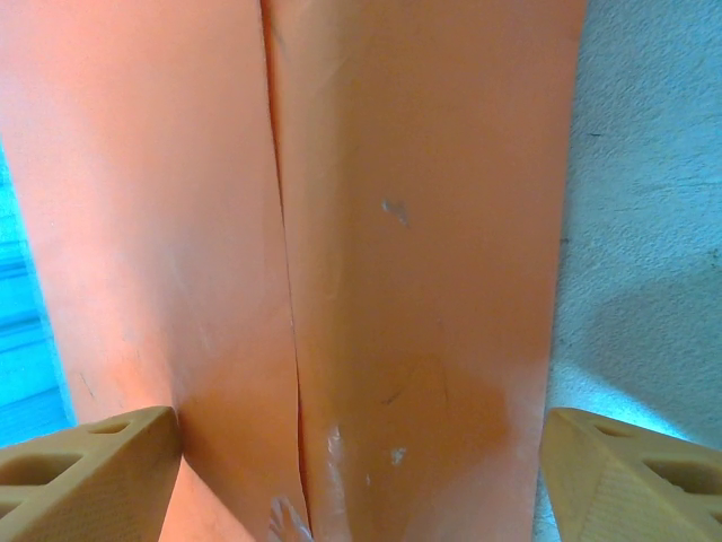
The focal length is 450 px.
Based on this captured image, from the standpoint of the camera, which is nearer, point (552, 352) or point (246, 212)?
point (246, 212)

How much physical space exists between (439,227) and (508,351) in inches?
1.41

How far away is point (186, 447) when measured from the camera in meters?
0.100

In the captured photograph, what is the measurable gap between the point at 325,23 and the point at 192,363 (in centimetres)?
6.7

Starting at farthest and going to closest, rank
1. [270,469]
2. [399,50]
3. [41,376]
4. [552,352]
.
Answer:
[41,376] > [552,352] > [270,469] > [399,50]

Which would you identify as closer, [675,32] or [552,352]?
[675,32]

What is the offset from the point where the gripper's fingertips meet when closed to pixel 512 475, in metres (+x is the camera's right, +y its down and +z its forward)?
(0.034, 0.013, 0.007)

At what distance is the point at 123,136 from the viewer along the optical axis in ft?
0.285

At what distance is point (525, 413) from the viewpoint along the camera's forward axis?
0.326ft

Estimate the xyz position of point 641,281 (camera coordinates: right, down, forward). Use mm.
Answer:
(59, 3, 92)

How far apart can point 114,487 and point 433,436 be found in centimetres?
5.3

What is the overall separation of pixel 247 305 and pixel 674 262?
0.268 ft

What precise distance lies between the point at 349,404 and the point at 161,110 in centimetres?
5.7

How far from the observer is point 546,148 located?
0.084 meters

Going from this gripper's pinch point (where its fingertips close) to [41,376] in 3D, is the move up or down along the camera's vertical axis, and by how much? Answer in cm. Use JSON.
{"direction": "down", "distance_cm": 11.4}

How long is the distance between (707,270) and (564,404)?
4.5cm

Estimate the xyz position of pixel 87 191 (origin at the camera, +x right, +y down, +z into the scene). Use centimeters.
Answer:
(-6.7, -1.9, 10.9)

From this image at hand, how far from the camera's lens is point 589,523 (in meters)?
0.076

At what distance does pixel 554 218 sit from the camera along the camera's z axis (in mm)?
92

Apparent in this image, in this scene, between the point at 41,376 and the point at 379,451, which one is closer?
the point at 379,451

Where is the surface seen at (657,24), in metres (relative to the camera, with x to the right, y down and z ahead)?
(0.054, -0.044, 0.080)

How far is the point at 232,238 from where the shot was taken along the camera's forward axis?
6.8 cm

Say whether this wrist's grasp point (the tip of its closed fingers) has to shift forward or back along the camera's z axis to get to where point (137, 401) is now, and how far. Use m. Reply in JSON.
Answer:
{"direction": "forward", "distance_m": 0.025}

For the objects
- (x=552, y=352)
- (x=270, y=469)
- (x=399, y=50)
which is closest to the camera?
(x=399, y=50)

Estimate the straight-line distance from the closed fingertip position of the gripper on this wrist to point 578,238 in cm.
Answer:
6.3

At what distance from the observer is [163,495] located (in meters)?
0.088

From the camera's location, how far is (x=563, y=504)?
0.086m
